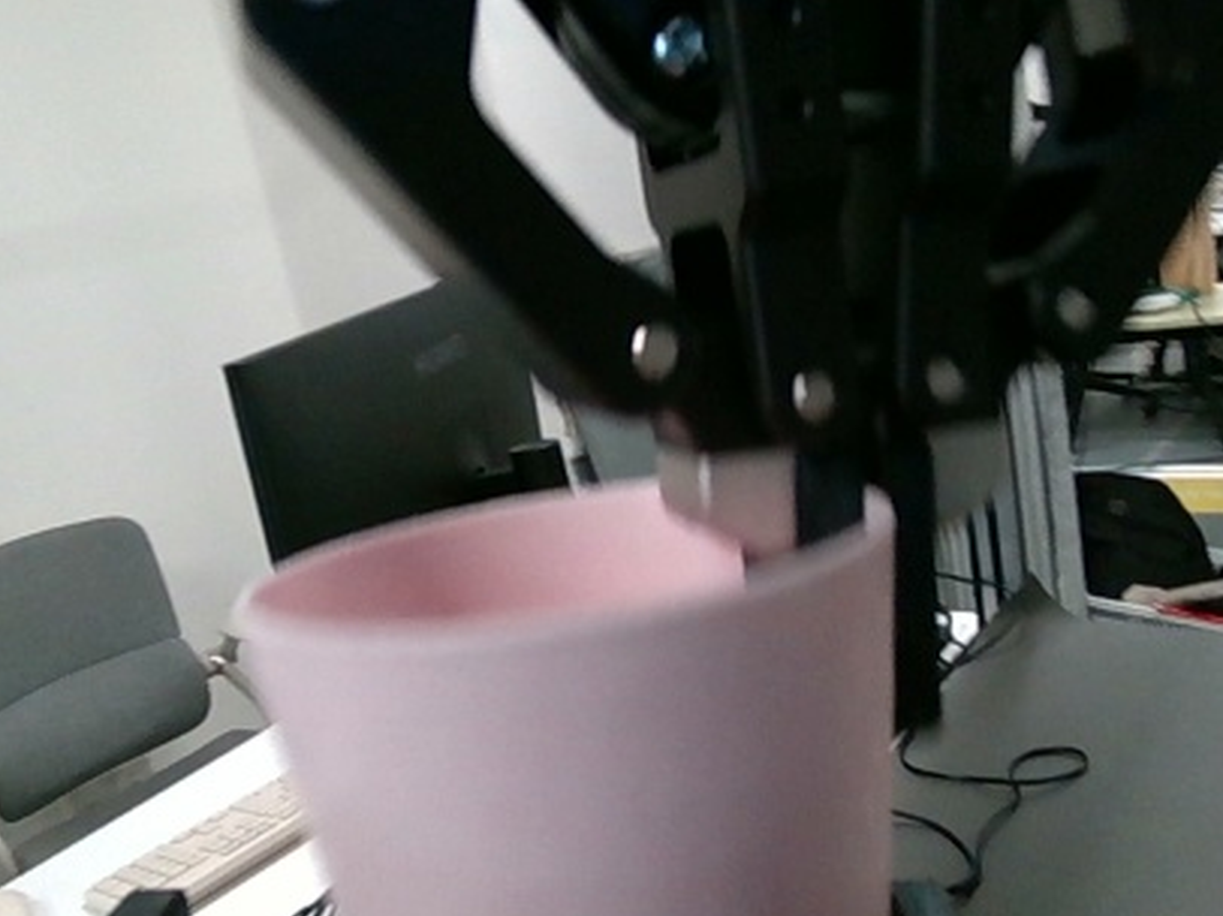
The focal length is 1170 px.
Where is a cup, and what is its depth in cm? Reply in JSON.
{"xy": [591, 745], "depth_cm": 10.7}
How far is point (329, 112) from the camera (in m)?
0.111
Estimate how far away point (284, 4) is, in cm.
10.9
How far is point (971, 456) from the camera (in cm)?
13.3
